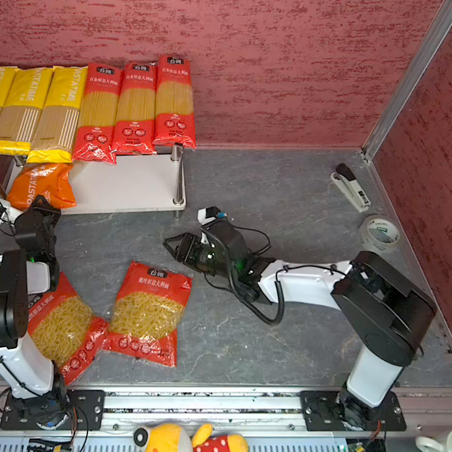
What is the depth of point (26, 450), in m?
0.720
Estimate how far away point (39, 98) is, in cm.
81.8
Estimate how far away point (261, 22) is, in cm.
92.4
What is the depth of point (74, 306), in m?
0.864
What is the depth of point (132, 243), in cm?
101.1
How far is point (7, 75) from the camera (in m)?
0.872
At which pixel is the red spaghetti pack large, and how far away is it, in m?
(99, 102), 0.800 m
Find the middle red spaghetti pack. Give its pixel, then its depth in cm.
(136, 121), 75.8 cm
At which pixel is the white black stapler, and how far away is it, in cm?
(351, 188), 109.3 cm
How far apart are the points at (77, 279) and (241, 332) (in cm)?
42.3
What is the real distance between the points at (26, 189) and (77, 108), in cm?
28.3
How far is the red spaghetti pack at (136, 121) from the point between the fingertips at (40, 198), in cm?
36.4
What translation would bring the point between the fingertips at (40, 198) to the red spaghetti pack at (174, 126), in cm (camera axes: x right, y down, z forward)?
34.4, -15.4, -18.8
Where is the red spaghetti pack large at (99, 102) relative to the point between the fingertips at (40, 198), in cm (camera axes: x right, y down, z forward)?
18.3, -21.2, -14.4
